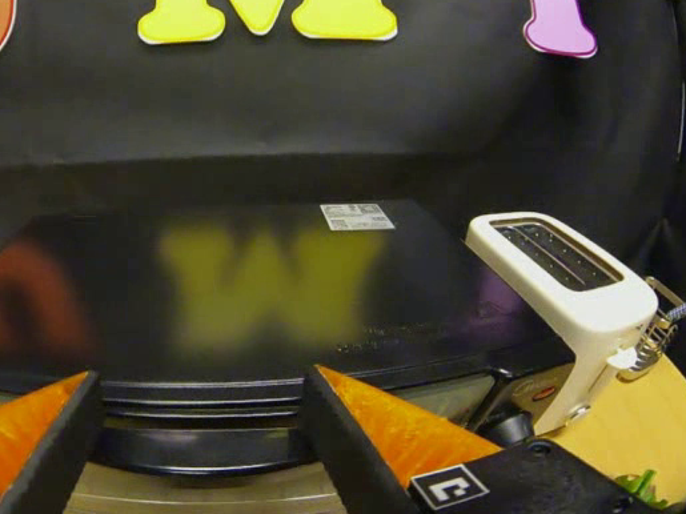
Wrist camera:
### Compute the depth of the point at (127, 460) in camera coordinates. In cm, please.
The point at (127, 460) sits about 12.1 centimeters away.

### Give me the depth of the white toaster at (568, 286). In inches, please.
Depth: 11.4 inches.

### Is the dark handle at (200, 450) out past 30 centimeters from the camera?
No.

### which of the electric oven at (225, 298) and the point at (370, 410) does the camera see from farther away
My answer is the electric oven at (225, 298).

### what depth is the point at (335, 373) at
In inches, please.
5.6 inches from the camera.

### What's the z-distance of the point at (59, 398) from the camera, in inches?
Close to 4.1 inches.

